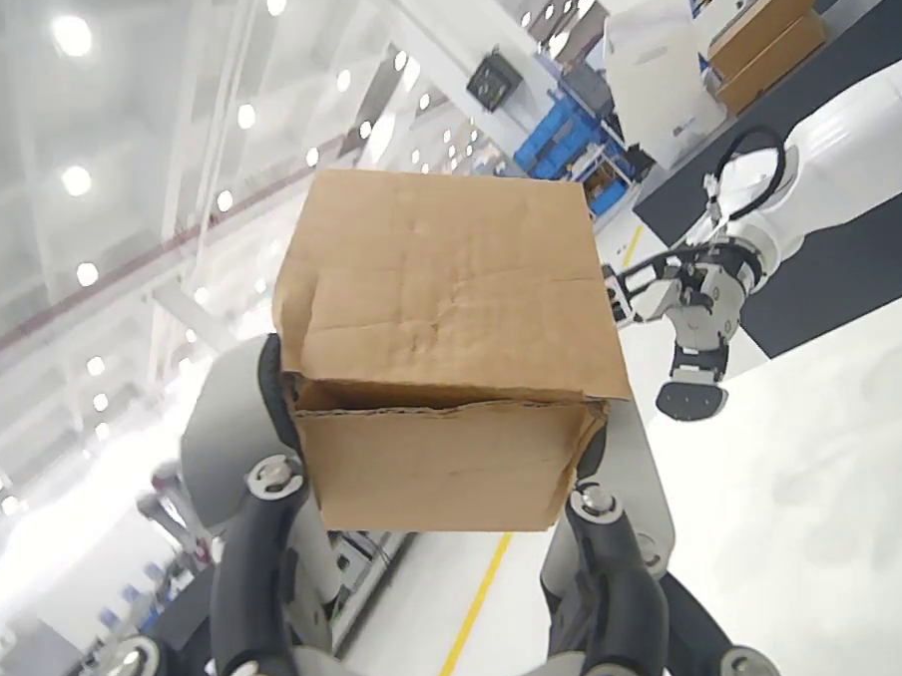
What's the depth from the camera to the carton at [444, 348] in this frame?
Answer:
10.2 centimeters
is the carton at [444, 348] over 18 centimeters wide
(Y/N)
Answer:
N
